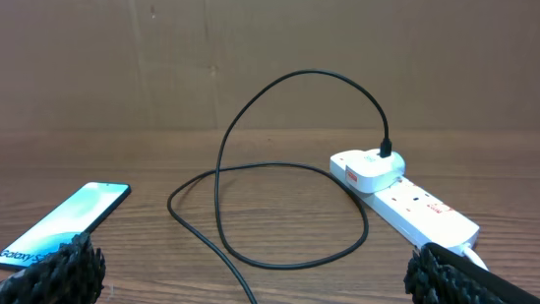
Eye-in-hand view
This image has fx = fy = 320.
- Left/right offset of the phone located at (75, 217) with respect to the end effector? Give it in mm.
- Left 241 millimetres
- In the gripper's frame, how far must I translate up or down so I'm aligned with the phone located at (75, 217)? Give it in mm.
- Down 184 millimetres
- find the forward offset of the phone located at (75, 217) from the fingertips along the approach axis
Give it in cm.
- Approx. 25.2 centimetres
